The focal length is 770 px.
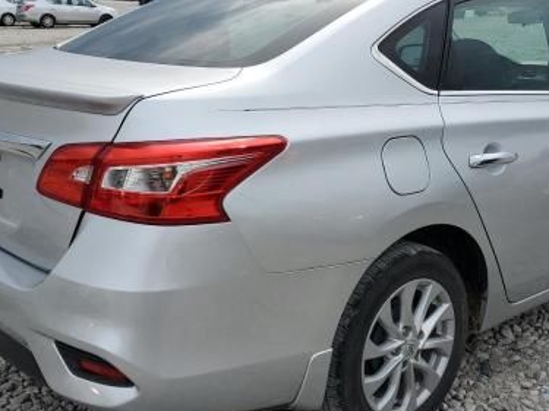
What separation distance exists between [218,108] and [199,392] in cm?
78

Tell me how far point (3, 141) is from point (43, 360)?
2.20ft

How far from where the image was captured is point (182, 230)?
6.56 feet

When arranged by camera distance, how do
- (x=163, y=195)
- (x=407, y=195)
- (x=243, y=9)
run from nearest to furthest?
(x=163, y=195)
(x=407, y=195)
(x=243, y=9)

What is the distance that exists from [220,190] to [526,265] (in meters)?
1.46

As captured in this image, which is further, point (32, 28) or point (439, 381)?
point (32, 28)

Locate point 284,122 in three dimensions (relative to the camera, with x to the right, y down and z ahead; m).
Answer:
(0.03, -0.24, 2.18)

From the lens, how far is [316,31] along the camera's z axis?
2.46 m

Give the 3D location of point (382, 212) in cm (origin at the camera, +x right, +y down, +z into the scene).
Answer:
(33, 2, 230)

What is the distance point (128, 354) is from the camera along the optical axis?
79.8 inches

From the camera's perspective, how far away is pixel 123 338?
2.02 metres

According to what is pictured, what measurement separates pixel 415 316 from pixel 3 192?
138 cm

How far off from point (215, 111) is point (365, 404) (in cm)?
108

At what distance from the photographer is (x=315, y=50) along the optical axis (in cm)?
238

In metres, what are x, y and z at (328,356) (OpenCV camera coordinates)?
(0.16, 0.45, 2.31)

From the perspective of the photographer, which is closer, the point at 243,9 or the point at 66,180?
the point at 66,180

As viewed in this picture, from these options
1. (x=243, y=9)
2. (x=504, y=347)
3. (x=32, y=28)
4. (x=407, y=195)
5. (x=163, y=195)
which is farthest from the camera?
(x=32, y=28)

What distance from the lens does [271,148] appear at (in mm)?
2112

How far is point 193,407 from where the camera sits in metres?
2.14

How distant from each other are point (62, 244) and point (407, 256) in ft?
3.45

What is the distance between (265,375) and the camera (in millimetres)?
2206

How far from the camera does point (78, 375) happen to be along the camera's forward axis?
214 cm

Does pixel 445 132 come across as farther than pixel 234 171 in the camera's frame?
Yes
